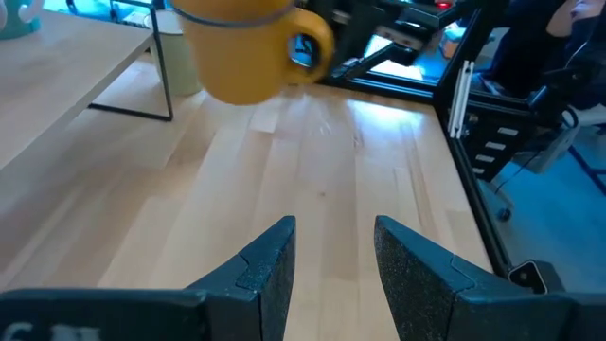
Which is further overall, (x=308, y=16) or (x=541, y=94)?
(x=541, y=94)

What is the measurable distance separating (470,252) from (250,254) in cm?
44.3

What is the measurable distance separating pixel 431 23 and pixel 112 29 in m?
0.392

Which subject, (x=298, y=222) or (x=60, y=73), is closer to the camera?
(x=60, y=73)

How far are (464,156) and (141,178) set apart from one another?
0.551 meters

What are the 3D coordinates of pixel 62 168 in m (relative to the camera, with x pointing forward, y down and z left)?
(0.418, -0.008, 0.336)

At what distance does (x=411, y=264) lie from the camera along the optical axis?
0.249ft

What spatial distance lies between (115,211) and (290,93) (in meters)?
0.390

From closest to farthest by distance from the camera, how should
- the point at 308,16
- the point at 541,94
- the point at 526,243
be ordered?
the point at 308,16 < the point at 541,94 < the point at 526,243

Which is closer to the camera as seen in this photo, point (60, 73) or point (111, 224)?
point (60, 73)

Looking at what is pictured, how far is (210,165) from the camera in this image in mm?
464

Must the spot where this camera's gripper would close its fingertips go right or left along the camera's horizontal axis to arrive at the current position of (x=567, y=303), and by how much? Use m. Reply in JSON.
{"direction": "right", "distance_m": 0.021}

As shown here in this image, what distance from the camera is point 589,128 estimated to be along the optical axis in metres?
2.528

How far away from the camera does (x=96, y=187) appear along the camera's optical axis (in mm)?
406

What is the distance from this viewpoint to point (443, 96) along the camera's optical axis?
0.671m

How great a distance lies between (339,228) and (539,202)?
1.926 metres

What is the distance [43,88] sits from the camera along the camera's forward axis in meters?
0.296

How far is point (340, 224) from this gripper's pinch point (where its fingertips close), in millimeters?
325

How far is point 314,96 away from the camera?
644mm

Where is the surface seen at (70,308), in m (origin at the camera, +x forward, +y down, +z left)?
(0.035, 0.016, 0.027)

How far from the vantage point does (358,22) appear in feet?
0.935

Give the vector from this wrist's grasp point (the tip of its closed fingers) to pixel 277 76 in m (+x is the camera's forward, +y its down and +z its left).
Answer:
(0.167, -0.107, 0.035)

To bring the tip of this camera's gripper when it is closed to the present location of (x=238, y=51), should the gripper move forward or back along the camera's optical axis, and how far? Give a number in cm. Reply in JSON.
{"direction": "forward", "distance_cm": 13.2}

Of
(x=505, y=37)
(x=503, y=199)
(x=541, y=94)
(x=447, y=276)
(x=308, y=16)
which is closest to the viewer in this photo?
(x=447, y=276)

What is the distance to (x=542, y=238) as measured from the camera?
63.24 inches

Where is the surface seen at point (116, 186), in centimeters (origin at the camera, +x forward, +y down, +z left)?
(41.2, 1.7, 25.6)

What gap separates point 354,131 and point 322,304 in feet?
1.100
